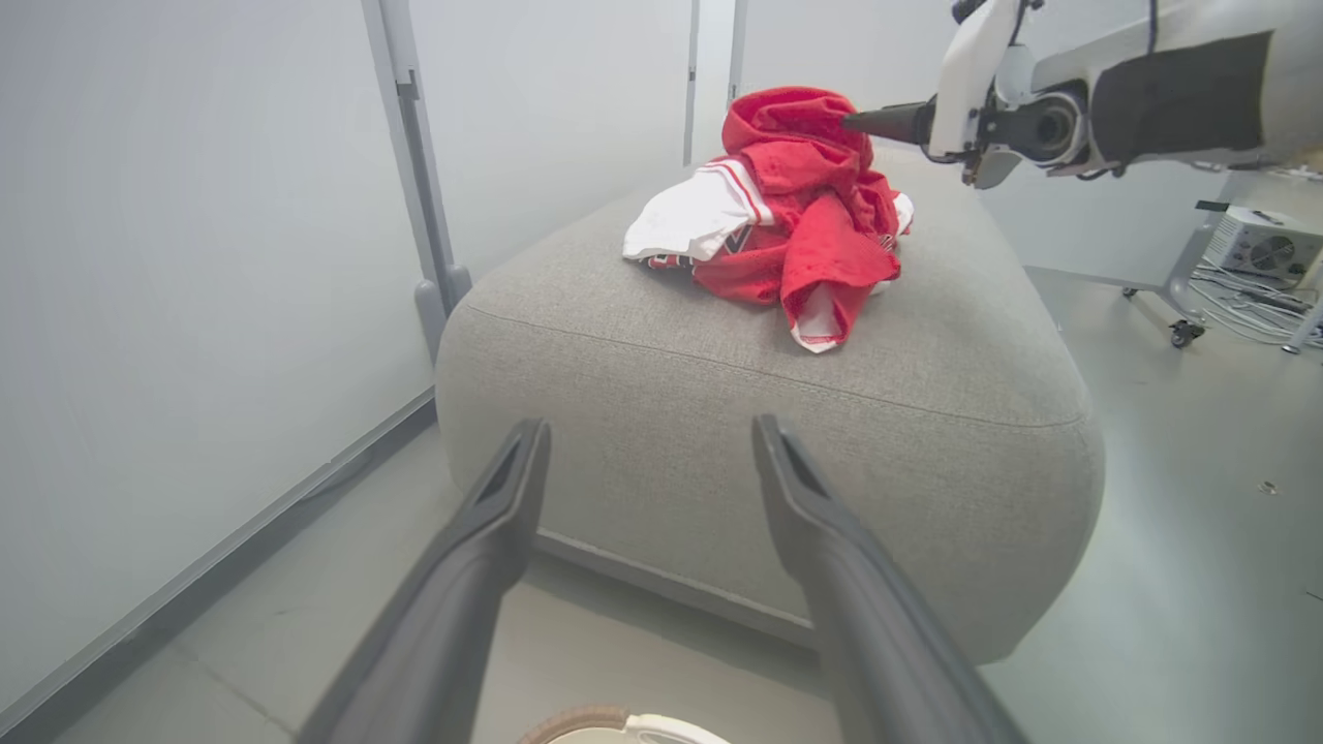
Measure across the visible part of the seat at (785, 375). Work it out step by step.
Actual size ≈ 50.0 cm
Endpoints: (455, 309), (1102, 439)
Size in pixels = √((1102 − 455)² + (439 − 309)²) = 660 px
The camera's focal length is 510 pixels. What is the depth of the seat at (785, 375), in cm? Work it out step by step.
Depth = focal length × actual size / size in pixels = 510 × 50.0 / 660 = 38.6 cm
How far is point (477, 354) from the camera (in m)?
0.440
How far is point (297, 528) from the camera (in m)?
0.624
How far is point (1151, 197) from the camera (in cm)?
106.0
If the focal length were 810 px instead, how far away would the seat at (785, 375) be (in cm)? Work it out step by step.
Depth = focal length × actual size / size in pixels = 810 × 50.0 / 660 = 61.4 cm
